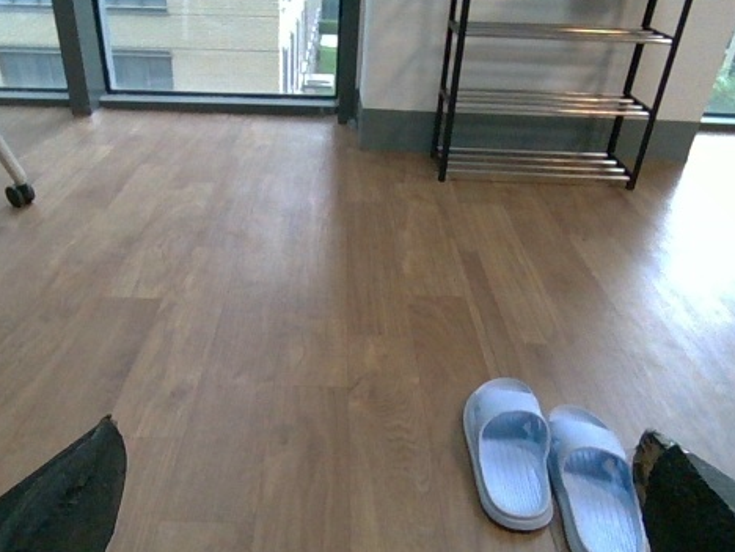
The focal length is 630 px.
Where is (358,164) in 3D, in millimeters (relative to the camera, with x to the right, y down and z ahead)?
(-26, -301, 1726)

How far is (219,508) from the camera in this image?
679mm

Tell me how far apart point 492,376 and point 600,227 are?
2.169 ft

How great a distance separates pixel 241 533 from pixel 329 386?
268mm

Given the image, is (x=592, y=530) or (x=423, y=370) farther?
(x=423, y=370)

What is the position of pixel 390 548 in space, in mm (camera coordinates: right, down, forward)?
(24, 291, 657)

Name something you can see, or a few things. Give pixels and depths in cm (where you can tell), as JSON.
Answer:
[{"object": "shoe rack", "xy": [555, 101]}, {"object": "wheeled chair leg", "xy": [18, 194], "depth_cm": 139.2}]

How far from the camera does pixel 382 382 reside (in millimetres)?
892

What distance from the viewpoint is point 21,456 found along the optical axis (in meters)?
0.725

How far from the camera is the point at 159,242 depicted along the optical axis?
1.259 meters

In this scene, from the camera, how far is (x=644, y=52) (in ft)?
5.704

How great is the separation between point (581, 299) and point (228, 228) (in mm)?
718

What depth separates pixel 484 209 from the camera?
1486 mm

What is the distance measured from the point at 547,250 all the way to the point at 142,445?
2.928 feet

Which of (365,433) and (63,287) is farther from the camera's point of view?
(63,287)

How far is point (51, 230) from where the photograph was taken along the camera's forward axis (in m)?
1.288

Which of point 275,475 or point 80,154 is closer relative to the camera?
point 275,475

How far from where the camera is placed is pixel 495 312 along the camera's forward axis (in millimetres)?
1082
